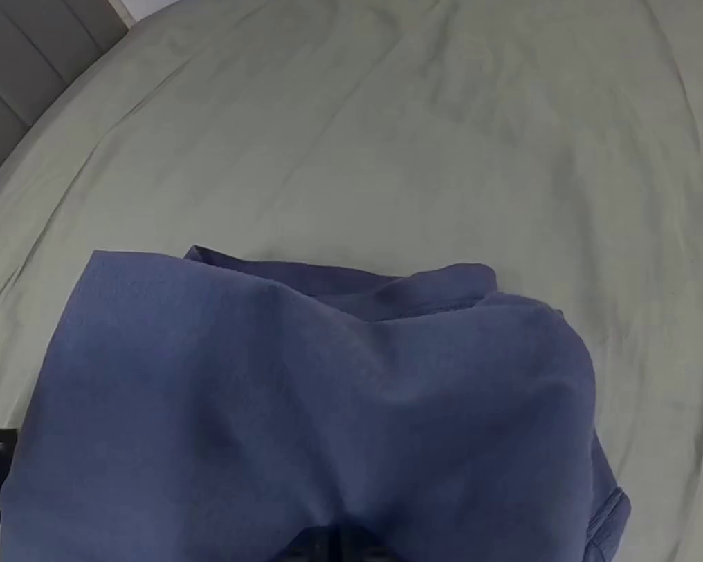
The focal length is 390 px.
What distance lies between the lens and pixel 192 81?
1.191ft

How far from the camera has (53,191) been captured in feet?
1.12

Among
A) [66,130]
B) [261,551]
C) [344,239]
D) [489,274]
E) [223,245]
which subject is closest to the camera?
[261,551]

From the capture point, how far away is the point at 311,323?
0.12 m

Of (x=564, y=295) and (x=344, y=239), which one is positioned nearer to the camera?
(x=564, y=295)

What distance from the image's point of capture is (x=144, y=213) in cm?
24.6

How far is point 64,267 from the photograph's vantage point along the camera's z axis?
0.25m

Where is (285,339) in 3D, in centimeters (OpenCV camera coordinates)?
(-2.1, 1.8, 12.3)

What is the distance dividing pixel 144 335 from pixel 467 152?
175 mm

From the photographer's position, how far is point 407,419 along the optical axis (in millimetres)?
111

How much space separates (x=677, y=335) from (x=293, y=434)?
0.15 metres

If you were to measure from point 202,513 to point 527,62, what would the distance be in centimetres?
32.2

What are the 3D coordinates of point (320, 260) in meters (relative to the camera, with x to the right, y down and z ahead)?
(-0.014, -0.009, 0.180)

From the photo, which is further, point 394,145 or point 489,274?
point 394,145

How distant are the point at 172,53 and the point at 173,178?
351 mm

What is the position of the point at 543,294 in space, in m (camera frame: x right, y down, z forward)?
(0.076, 0.002, 0.145)

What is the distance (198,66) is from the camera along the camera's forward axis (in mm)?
389

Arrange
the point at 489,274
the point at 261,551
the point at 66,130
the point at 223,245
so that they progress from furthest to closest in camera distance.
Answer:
the point at 66,130 > the point at 223,245 > the point at 489,274 > the point at 261,551

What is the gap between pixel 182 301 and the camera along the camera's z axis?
0.13 metres

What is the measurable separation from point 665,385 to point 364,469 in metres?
0.12

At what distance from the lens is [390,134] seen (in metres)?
0.22

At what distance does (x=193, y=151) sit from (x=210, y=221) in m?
0.09
